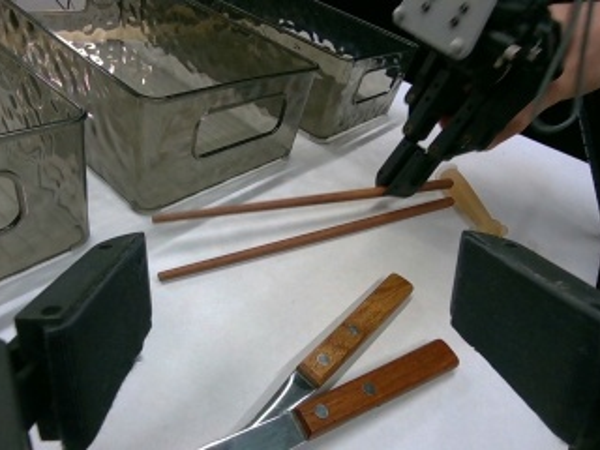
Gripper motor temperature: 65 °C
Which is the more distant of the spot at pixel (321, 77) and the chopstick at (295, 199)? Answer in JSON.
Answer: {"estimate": "spot at pixel (321, 77)"}
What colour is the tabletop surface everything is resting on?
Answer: White
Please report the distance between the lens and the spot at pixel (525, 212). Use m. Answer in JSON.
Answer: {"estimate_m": 0.382}
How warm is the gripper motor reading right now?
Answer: The gripper motor temperature is 65 °C.
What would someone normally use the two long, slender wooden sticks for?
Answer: Picking up food
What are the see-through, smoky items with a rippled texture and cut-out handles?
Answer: Plastic storage bins
